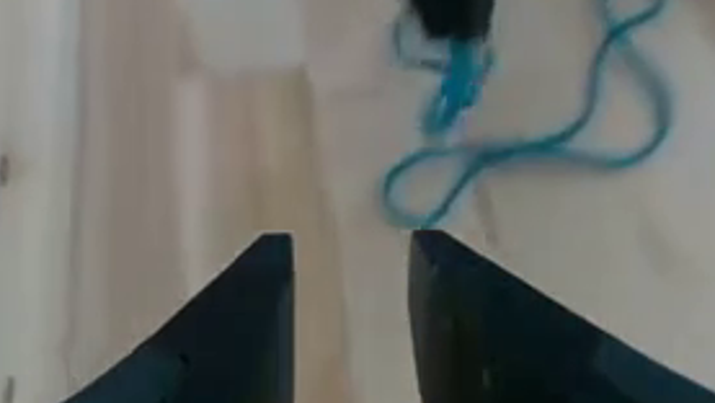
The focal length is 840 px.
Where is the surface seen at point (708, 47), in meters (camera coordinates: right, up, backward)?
(0.117, 0.052, -0.288)

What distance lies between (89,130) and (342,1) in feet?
0.333

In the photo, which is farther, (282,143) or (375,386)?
(282,143)

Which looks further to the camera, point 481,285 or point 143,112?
point 143,112

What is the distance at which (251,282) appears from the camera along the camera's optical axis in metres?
0.089

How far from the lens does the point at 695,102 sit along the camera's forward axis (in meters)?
0.276

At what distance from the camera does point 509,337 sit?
78 mm

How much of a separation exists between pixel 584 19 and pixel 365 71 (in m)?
0.080

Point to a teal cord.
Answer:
(533, 148)

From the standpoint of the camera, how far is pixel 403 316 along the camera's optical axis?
23.8 centimetres

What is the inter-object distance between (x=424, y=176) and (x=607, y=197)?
0.054m

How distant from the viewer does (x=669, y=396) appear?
69 millimetres

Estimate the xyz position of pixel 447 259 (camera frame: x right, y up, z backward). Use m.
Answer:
(0.010, -0.007, -0.099)

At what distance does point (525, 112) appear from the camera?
27.4cm

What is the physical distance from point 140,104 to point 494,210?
0.395 ft

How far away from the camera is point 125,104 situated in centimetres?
27.6

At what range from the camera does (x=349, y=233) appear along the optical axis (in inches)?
9.87

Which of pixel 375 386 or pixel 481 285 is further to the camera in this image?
pixel 375 386
